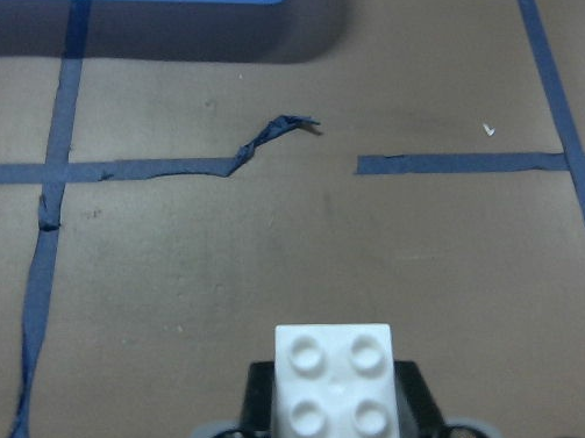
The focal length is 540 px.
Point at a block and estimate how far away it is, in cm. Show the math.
Position in the image: (335, 399)
Edge pixels: (276, 389), (393, 387)
Apparent span = √((393 − 276)² + (389 − 387)²) = 117 px
True span ≈ 3.1 cm
Distance = focal length × true span / apparent span = 540 × 3.1 / 117 = 14.3 cm
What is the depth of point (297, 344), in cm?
14.7
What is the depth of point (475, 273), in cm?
22.9
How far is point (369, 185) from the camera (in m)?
0.245
